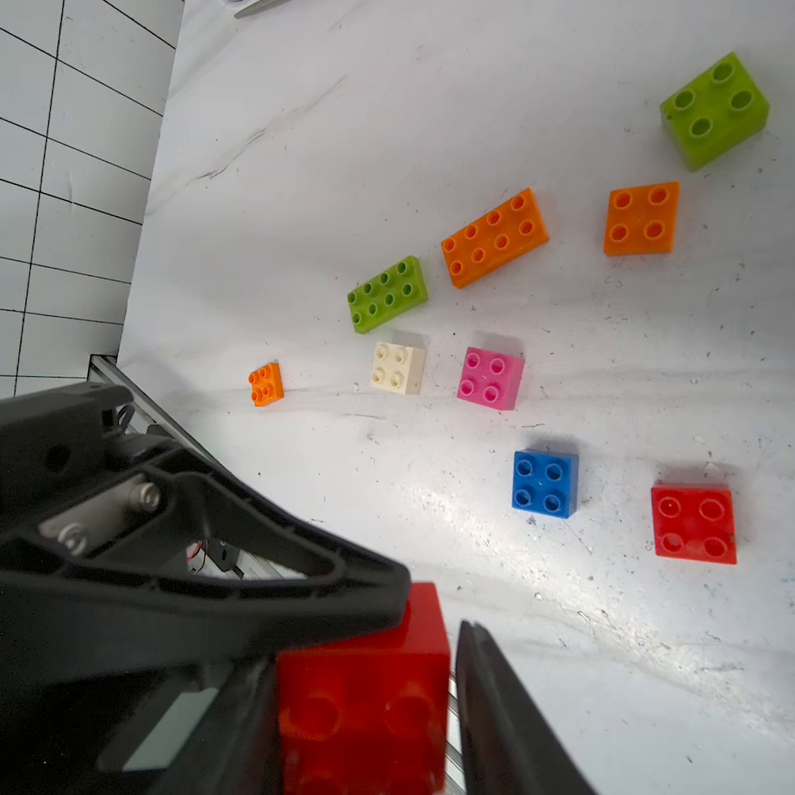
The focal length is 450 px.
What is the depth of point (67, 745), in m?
0.097
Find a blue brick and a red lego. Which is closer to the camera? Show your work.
Blue brick: at (542, 473), depth ≈ 25.4 cm
Red lego: at (361, 688), depth ≈ 7.7 cm
Compare the depths: 7.7 < 25.4
Answer: red lego
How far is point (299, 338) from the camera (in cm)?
40.6
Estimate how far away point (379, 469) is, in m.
0.348
